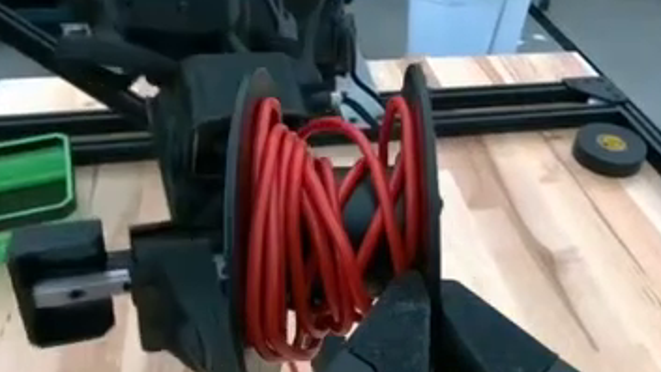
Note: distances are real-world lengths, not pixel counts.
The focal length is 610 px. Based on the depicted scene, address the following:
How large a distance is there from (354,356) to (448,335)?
1.8 cm

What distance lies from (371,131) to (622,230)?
27.0 centimetres

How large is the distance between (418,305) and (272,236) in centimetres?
4.0

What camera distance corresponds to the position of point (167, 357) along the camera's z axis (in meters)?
0.450

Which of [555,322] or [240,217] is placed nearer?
[240,217]

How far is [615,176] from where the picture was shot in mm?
622

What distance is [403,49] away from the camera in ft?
7.793

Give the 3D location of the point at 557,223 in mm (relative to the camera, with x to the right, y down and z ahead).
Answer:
(217, 36, 564)

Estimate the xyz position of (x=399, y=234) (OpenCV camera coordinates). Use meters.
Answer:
(0.014, 0.010, 0.118)

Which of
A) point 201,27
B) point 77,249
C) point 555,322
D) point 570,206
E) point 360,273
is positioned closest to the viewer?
point 360,273

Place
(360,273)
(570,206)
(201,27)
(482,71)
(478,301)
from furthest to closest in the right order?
(482,71), (570,206), (201,27), (360,273), (478,301)

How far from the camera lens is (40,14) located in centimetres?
245.8

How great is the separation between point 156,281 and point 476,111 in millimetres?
538

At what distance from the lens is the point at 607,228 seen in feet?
1.838

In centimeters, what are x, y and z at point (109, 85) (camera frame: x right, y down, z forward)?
(-20.3, -9.3, 57.6)

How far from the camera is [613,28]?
271.9 cm

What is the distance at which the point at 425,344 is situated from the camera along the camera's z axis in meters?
0.077

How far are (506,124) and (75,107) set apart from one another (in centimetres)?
48.6

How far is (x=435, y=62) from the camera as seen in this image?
2.627 ft

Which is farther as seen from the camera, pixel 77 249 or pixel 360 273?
pixel 77 249

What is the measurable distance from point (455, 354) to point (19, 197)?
56.5cm

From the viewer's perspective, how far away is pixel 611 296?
49.4 centimetres
